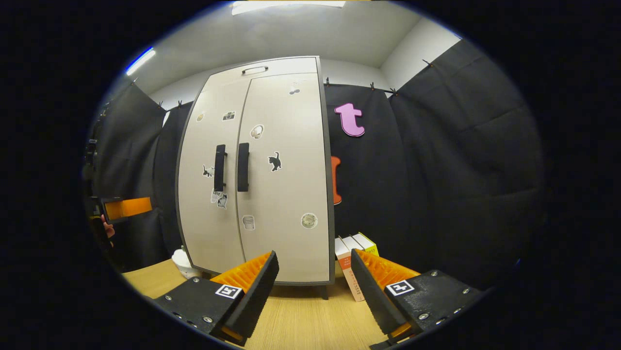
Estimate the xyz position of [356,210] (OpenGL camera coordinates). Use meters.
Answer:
(0.254, -0.195, -0.821)

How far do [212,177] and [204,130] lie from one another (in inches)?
7.74

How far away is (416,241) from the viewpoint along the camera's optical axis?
67.5cm

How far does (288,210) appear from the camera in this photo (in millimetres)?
395

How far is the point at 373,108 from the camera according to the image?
0.904 metres

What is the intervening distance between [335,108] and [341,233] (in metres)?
0.869

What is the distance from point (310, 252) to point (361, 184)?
56.7cm

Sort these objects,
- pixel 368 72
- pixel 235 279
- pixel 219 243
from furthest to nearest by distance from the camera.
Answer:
pixel 368 72, pixel 219 243, pixel 235 279

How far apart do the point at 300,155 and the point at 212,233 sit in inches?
15.15

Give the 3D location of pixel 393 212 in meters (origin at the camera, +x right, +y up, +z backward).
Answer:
(0.480, -0.220, -0.791)

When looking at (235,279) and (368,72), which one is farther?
(368,72)

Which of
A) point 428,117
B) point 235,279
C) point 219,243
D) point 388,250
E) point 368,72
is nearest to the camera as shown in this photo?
point 235,279

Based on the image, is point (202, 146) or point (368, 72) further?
point (368, 72)

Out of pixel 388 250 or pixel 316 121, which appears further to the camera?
pixel 388 250

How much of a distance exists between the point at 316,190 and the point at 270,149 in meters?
0.176

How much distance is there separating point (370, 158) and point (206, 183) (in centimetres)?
81.9

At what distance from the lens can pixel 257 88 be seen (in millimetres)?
437

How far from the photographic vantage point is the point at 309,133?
41.5 centimetres

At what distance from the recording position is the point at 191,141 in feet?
1.357

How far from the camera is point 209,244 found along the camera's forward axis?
0.377 m

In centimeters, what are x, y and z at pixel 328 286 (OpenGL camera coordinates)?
(7.0, -48.9, -48.1)

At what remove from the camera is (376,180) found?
82.9 cm

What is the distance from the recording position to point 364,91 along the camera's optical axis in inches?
36.48
